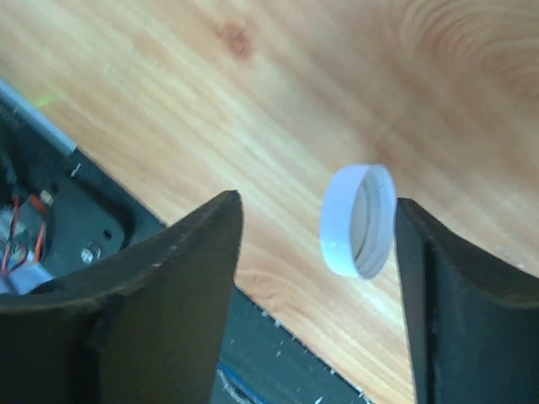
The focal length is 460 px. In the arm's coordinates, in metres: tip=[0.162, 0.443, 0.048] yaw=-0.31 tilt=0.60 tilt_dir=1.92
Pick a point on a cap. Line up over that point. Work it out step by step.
Cap: pixel (359, 200)
Spot straight below the gripper: (320, 198)
Gap right in the picture ~ 0.013 m
Gap up in the picture ~ 0.001 m
Picture right, in the arm's axes = (cos(yaw), sin(yaw)) = (cos(-0.31), sin(-0.31)) = (0.952, -0.305)
Picture up, in the arm's axes = (-sin(yaw), cos(yaw)) = (0.305, 0.952)
Move = gap right * picture right + gap up * picture up = 0.013 * (0.952, -0.305) + 0.001 * (0.305, 0.952) = (0.013, -0.003) m
Target = tip + move = (0.162, 0.443) + (0.013, -0.003) = (0.175, 0.440) m
Length of the move = sqrt(0.013**2 + (-0.003)**2) = 0.013 m
Lined up already (within 0.02 m)? 0.013 < 0.02, so yes
